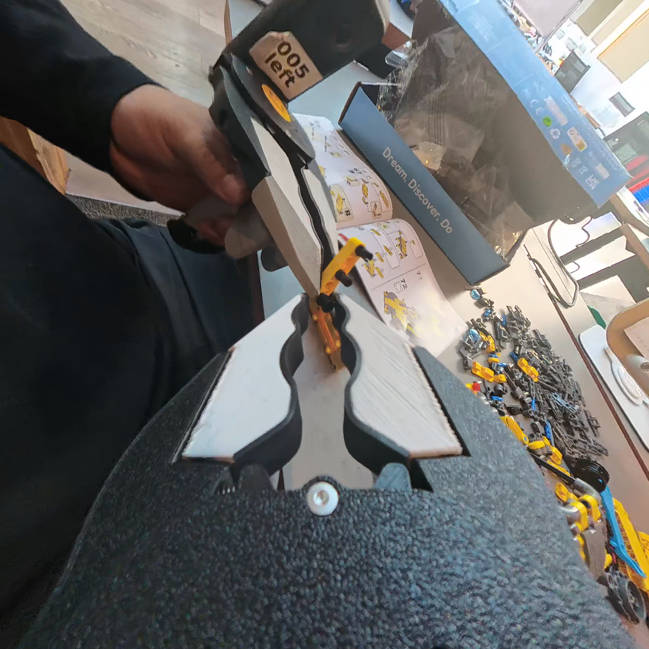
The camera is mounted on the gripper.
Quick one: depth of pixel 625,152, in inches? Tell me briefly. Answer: It's about 79.4 in away.
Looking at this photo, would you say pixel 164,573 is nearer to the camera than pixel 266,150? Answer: yes
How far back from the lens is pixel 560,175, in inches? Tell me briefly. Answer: I'd estimate 11.8 in.
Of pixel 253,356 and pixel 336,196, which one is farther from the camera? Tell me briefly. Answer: Pixel 336,196, it's more distant.
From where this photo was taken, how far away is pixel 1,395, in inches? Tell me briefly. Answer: Pixel 1,395 sits about 4.4 in away.
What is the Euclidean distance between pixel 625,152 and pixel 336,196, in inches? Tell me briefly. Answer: Best guess: 118.5 in.
